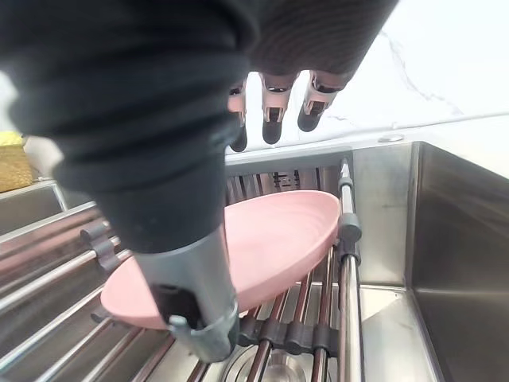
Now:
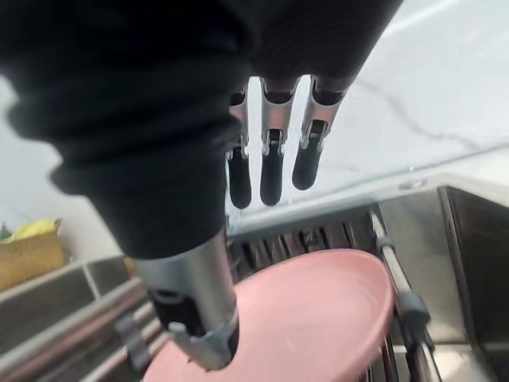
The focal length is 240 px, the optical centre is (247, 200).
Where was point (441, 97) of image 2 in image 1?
[442, 56]
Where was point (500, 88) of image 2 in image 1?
[499, 58]
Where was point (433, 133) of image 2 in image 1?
[424, 93]
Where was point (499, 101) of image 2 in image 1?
[493, 71]
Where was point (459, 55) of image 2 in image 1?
[470, 14]
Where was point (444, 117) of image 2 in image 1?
[440, 78]
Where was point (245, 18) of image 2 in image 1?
on the gripper
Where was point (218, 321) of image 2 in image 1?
on the gripper
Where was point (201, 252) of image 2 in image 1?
on the gripper
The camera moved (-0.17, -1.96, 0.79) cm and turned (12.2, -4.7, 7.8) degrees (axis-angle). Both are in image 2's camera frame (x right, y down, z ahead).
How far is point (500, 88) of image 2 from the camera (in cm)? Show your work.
In image 1: (499, 58)
Lens distortion: too large to triangulate
Depth ≈ 33.3 cm
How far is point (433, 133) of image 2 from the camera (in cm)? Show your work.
In image 1: (424, 93)
Lens distortion: small
Without the rotation = (424, 93) rotated by (-12.2, 4.7, -7.8) degrees = (427, 122)
Disparity in y = 122 - 133 = -11 px
Pixels from centre = 122 - 200 = -78 px
Depth = (focal length × move down - pixels from centre × move ahead) / disparity = (240 × (-1.96) - (-78) × 0.79) / (-11) = (-470.4 - (-61.62)) / (-11) = -408.78 / (-11) = 37.2 cm
